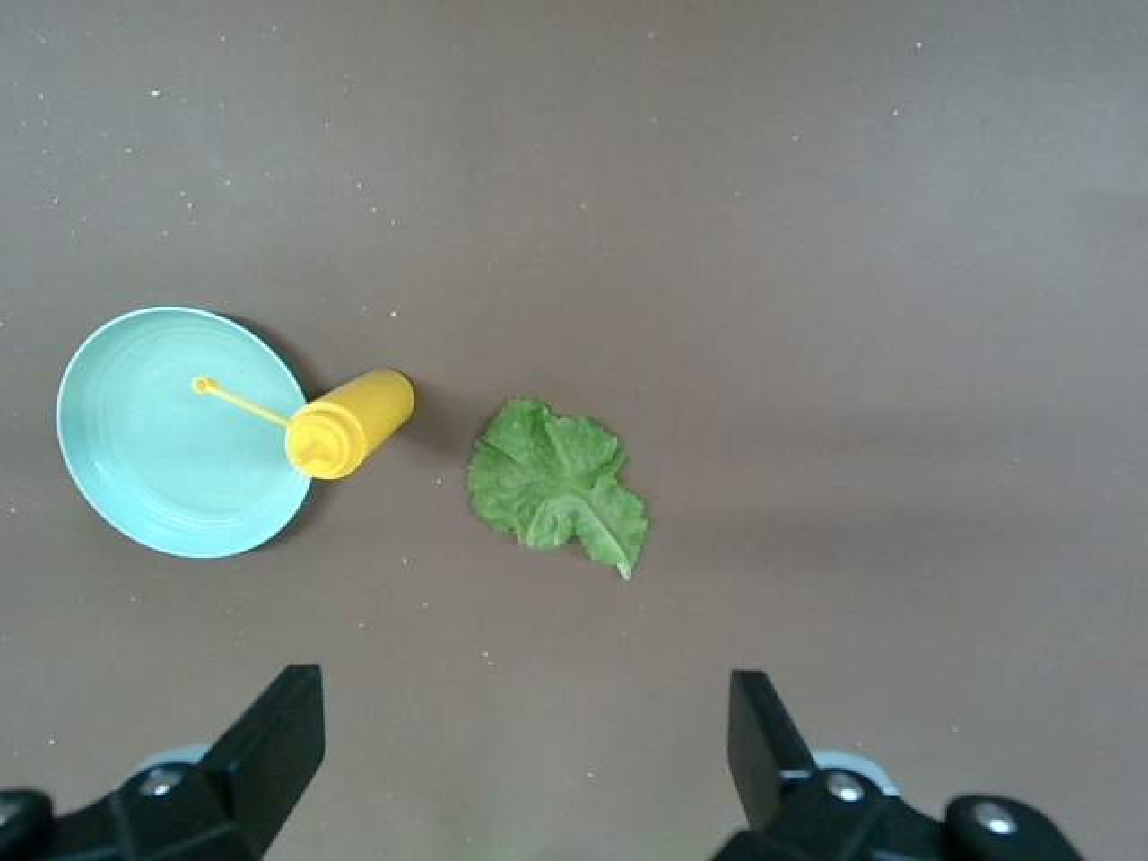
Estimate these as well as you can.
From the camera's view, which of the two is not the rightmost: the green lettuce leaf or the yellow squeeze bottle at (332, 434)?
the yellow squeeze bottle

Switching this landscape shot to portrait by rotating it 90 degrees to the left, is the yellow squeeze bottle at (332, 434) below or above the green lettuce leaf?
below

Where would you grab the mint-green plate at (189, 474), its right or left side, to pull it in toward the middle of the image?
right

